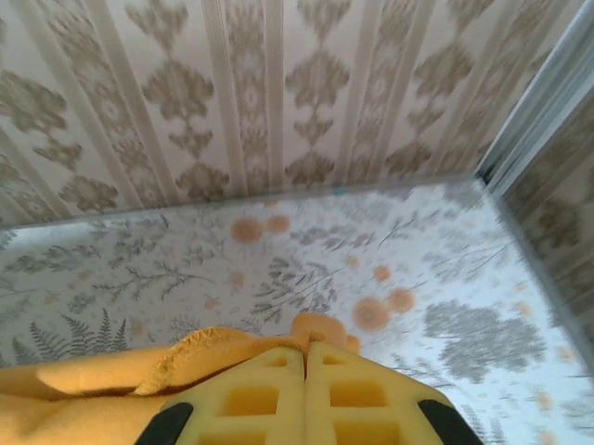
Q1. Is the surface at 324,355 less than 4 centimetres away from where the picture was taken? Reply YES or NO.
A1. NO

Q2. In terms of depth, which comes first from the camera: the surface at 151,51 or the surface at 507,278? Reply in plain English.
A2. The surface at 151,51 sits closer.

Q3. Could you check if the surface at 561,67 is closer to the camera than 20 centimetres? Reply YES or NO.
A3. NO

Q4. How much is the distance from the surface at 201,238 to the surface at 151,51? In cm, please. Reply in plain English.
A4. Roughly 21.6 centimetres in a straight line.

Q5. From the camera, how far is the surface at 299,246? In cm, please. Reply in plain English.
A5. About 45.0 centimetres.

Q6. What depth would a depth sensor at the camera report for the surface at 237,156? In cm, please. Reply in plain English.
A6. The surface at 237,156 sits about 44.4 centimetres away.

Q7. How far does the camera sit from the surface at 201,238? In cm, please. Reply in plain English.
A7. Depth: 44.9 centimetres.

Q8. Measure how far the surface at 299,246 and the surface at 561,67 are from each other. In cm, please. Reply in plain English.
A8. Somewhere around 36.0 centimetres.

